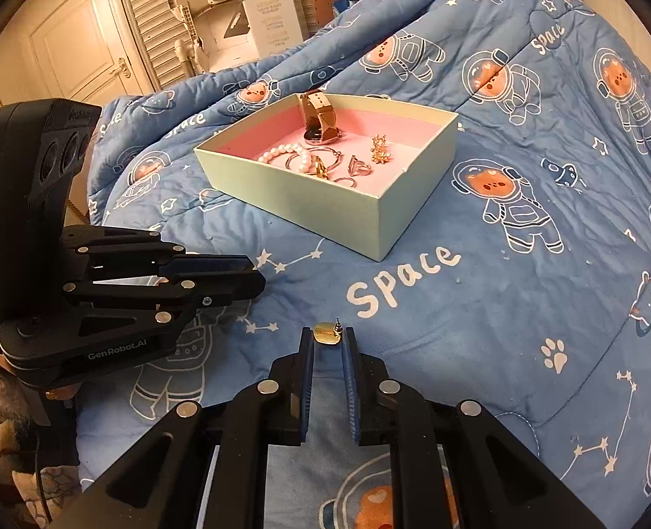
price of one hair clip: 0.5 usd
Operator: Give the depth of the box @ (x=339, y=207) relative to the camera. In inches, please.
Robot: 5.7 inches
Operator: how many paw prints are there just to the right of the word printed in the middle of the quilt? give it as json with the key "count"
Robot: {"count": 1}
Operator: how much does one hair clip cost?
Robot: one hair clip costs 0.5 usd.
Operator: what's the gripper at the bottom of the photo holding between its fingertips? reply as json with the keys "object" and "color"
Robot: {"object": "small shiny piece of jewelry", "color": "gold"}
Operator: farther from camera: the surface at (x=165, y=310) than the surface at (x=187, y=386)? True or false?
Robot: False
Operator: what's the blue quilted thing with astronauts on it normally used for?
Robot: it's normally used to keep warm in bed.
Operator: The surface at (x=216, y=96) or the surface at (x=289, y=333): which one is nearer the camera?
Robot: The surface at (x=289, y=333)
